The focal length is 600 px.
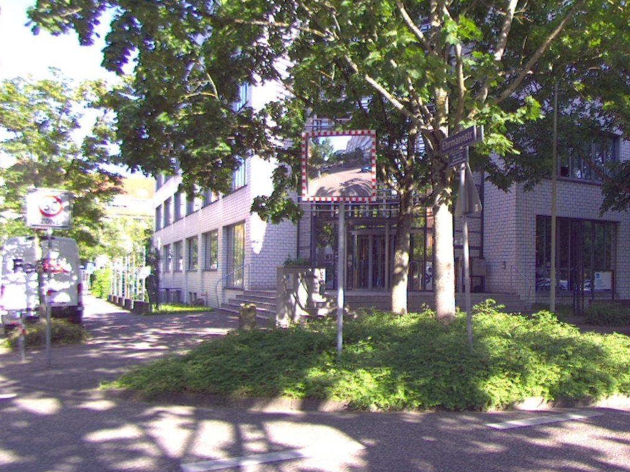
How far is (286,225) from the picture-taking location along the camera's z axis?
87.5 feet

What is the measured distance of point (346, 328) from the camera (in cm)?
892

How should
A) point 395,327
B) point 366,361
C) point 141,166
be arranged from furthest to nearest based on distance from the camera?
point 141,166 → point 395,327 → point 366,361

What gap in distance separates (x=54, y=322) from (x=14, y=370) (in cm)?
502

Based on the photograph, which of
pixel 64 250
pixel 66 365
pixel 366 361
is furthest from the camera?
pixel 64 250

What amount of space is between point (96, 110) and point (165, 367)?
10.3 metres

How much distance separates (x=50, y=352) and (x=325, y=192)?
6689 millimetres

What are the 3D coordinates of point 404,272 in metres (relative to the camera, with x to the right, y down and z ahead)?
(2.04, 0.79, 13.55)

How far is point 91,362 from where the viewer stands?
419 inches

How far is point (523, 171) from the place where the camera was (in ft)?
65.6

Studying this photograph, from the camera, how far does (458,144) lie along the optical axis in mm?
7772

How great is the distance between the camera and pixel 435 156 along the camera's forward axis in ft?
31.9

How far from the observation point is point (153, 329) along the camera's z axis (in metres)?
15.7

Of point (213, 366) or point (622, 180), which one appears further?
point (622, 180)

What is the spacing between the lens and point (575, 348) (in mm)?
7333

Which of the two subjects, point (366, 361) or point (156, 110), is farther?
point (156, 110)

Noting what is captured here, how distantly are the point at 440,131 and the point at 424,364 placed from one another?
413cm

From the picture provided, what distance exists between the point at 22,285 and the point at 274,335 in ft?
39.2

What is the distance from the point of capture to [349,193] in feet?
27.5

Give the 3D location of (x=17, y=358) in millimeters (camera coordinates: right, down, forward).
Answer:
(-5167, 2104, 11596)

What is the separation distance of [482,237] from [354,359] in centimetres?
1673

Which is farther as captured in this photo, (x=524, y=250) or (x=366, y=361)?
(x=524, y=250)

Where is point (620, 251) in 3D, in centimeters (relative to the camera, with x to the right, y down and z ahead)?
(1274, 61, 2349)
